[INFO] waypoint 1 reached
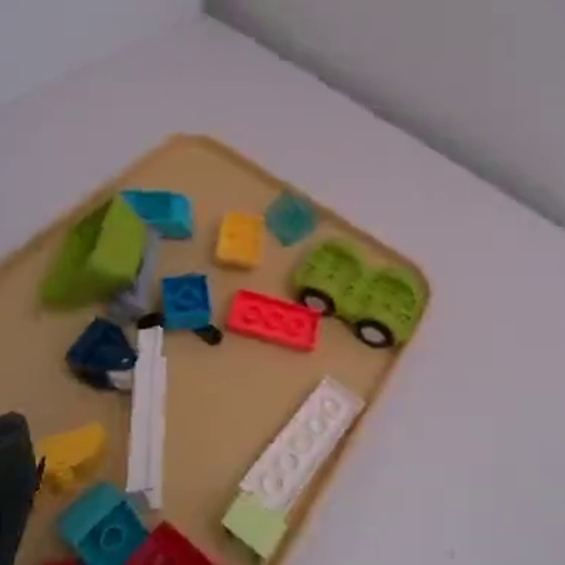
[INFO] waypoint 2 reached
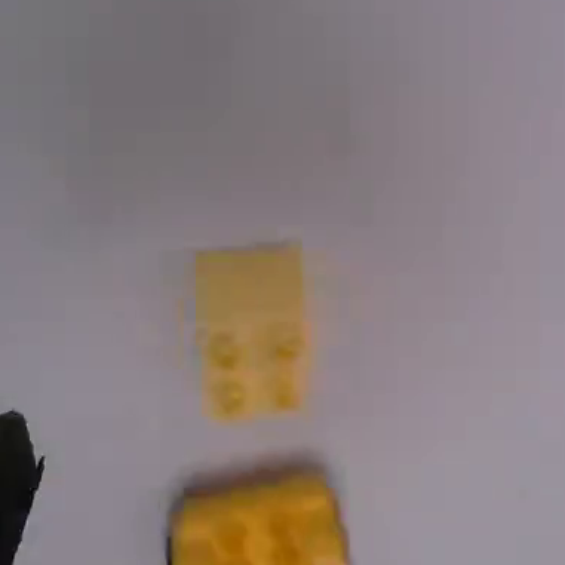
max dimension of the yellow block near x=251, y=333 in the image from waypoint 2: 51 mm.
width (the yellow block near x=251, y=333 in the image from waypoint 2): 33 mm.
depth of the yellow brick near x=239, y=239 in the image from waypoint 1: 446 mm.
